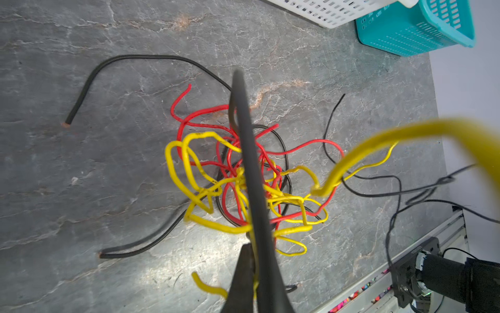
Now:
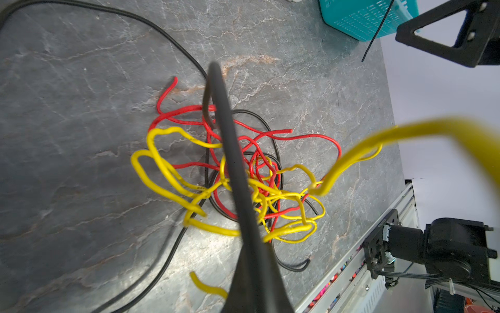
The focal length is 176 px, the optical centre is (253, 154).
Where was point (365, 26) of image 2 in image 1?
[405, 44]
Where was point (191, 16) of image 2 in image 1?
[236, 53]
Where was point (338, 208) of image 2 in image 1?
[363, 226]
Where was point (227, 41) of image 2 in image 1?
[264, 71]
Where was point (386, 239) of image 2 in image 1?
[419, 267]
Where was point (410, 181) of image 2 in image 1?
[460, 208]
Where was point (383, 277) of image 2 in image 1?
[412, 308]
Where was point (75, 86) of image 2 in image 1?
[155, 113]
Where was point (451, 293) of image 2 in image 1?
out of view
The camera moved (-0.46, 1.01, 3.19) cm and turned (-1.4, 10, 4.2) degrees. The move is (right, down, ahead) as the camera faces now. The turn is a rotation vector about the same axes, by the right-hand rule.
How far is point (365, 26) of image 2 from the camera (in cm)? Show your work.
In image 1: (405, 44)
Lens distortion: small, but non-square pixels can throw off triangulation
Estimated depth ≈ 35.4 cm
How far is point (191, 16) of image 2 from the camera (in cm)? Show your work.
In image 1: (236, 53)
Lens distortion: small, but non-square pixels can throw off triangulation
Estimated depth ≈ 17.5 cm
